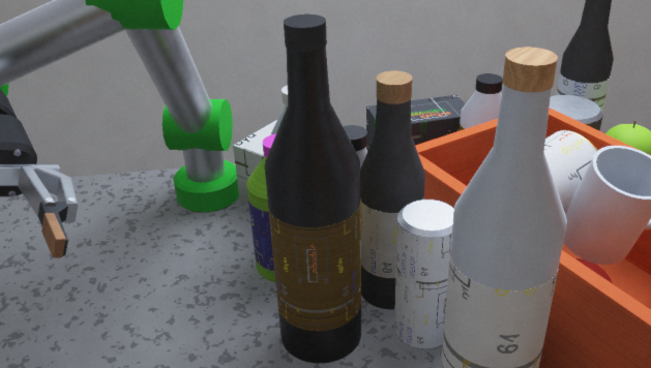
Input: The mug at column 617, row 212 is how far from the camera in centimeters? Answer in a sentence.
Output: Seen from the camera, the mug at column 617, row 212 lies at a depth of 55.6 cm.
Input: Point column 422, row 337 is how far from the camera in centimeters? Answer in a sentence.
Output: Seen from the camera, point column 422, row 337 lies at a depth of 58.8 cm.
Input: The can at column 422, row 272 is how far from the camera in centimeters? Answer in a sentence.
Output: Seen from the camera, the can at column 422, row 272 lies at a depth of 55.0 cm.
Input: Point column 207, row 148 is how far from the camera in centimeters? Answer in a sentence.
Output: Seen from the camera, point column 207, row 148 lies at a depth of 77.0 cm.
